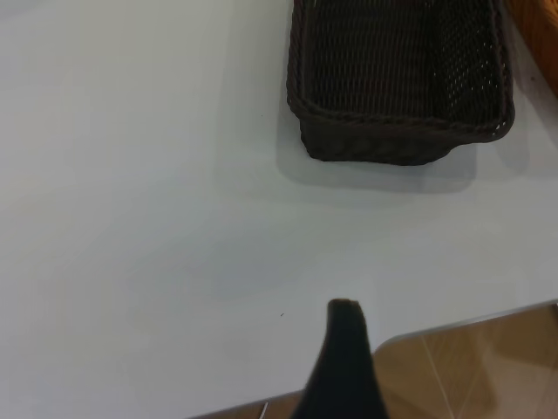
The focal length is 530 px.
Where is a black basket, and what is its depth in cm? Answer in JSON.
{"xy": [401, 87], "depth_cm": 57.9}
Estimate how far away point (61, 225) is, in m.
0.517
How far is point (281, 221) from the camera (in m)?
0.523
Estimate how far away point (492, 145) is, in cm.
56.5
